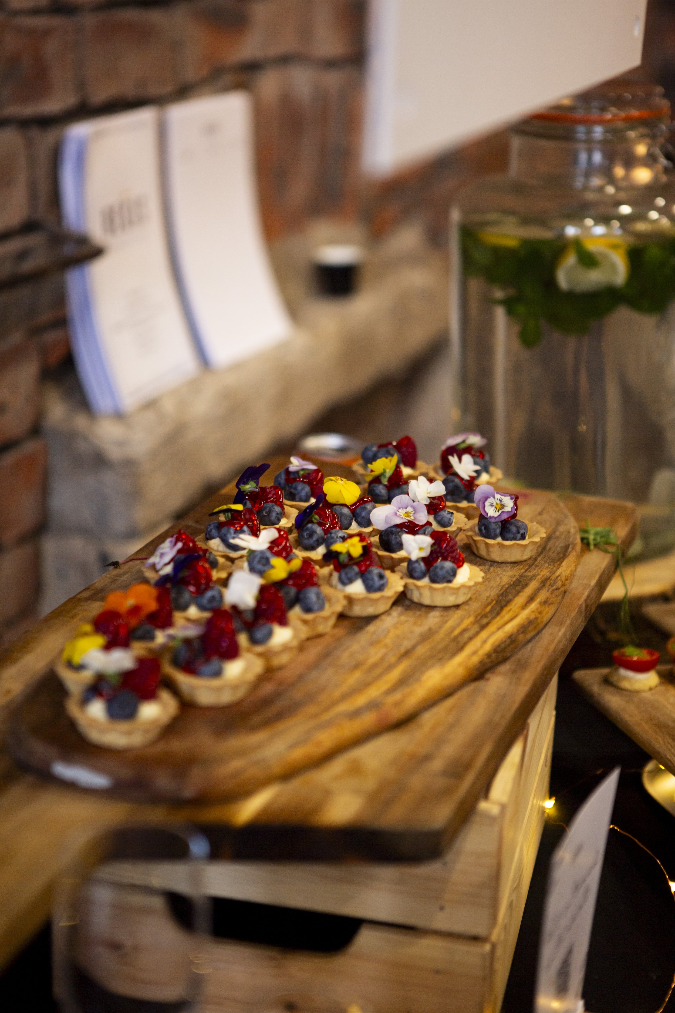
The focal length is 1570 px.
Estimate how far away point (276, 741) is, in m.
0.72
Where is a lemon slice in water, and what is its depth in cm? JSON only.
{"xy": [595, 274], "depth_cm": 104.5}
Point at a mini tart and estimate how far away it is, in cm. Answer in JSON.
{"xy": [122, 728], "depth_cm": 71.1}
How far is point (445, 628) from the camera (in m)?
0.81
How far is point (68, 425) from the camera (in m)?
1.29
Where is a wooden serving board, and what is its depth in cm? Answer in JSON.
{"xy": [320, 684], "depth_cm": 76.5}
